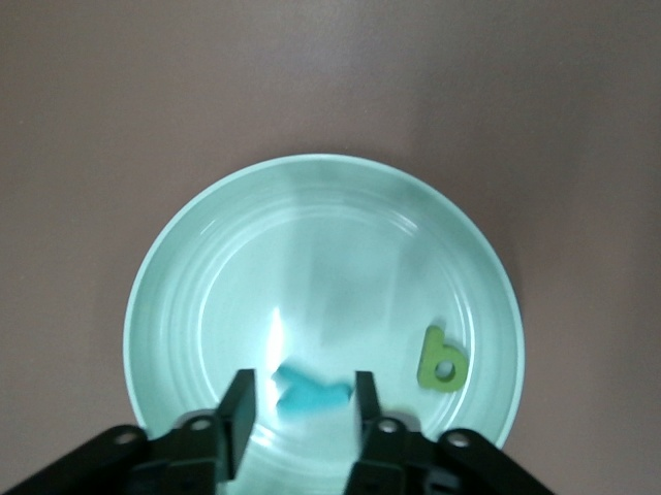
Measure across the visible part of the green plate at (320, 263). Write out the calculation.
Physical span ≈ 19.3 cm
Opposite edges: (126, 378), (502, 268)
Span in the image = √((502 − 126)² + (378 − 268)²) = 392 px
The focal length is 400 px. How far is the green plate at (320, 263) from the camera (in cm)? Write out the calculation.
Depth = focal length × physical span / span in the image = 400 × 19.3 / 392 = 19.7 cm
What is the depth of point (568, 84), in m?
0.201
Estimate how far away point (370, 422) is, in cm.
12.0
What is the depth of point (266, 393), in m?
0.219
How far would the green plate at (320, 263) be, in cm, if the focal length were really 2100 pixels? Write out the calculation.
Depth = focal length × physical span / span in the image = 2100 × 19.3 / 392 = 103.4 cm
